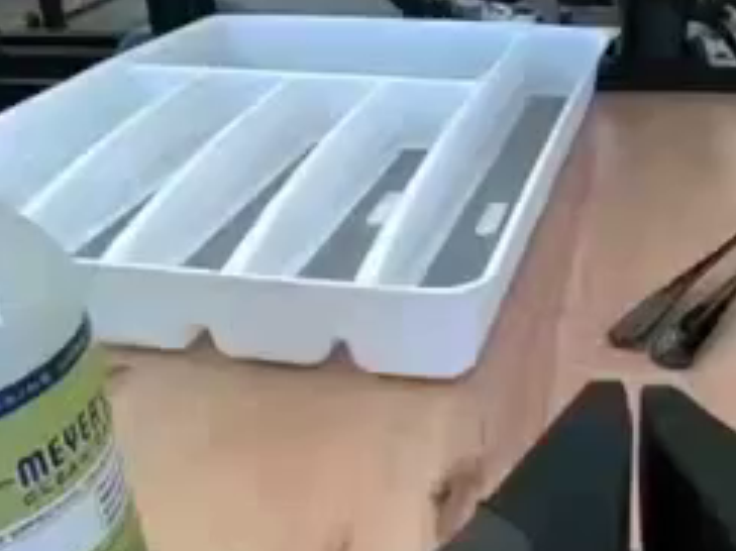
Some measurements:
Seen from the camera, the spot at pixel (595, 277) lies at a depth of 45.3 centimeters.
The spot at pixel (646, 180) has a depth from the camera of 54.4 centimeters.
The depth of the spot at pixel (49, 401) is 21.4 centimeters.
